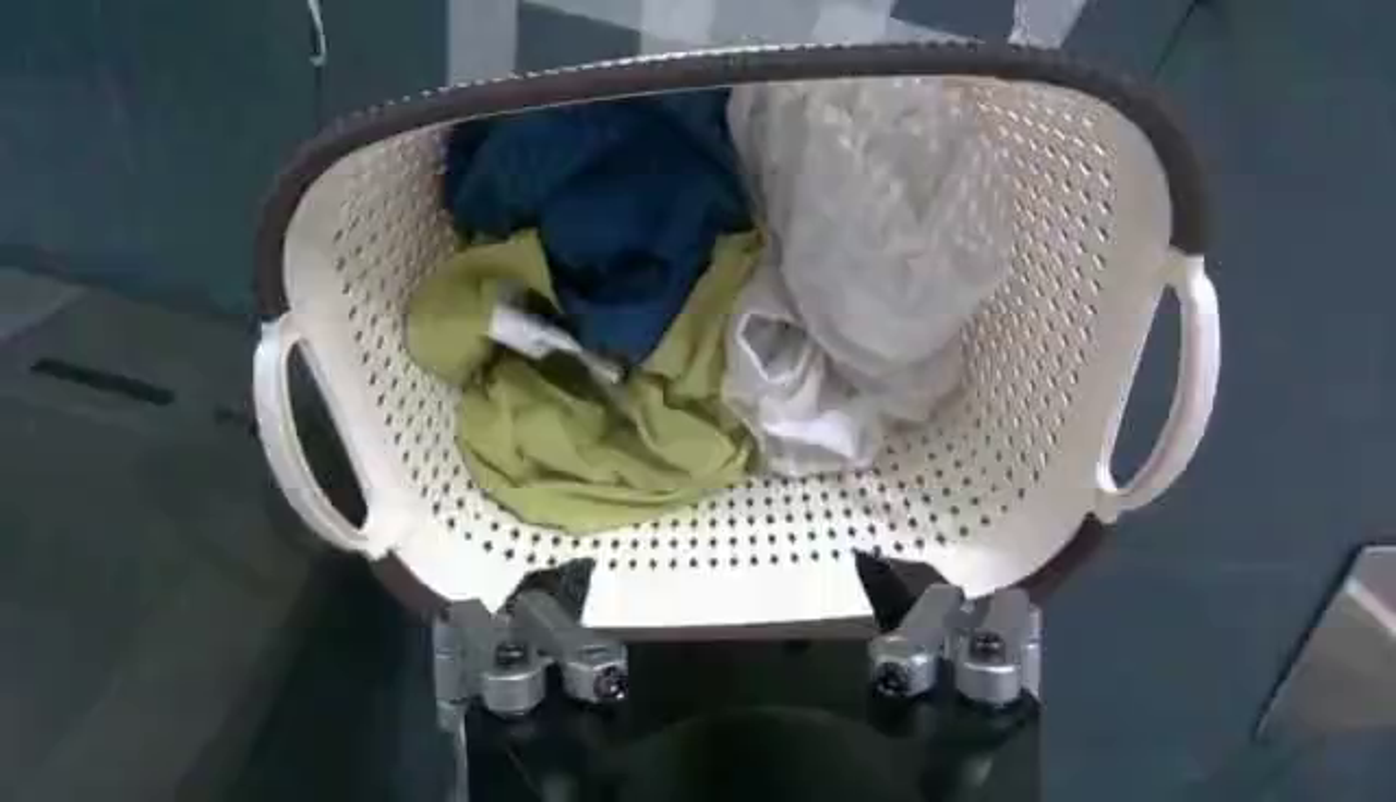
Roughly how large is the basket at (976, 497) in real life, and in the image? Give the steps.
Physical span ≈ 40.8 cm
Opposite edges: (255, 365), (1216, 309)
Apparent span = √((1216 − 255)² + (365 − 309)²) = 963 px
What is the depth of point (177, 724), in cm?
36.0
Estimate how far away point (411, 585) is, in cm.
41.5
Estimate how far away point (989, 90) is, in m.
0.392
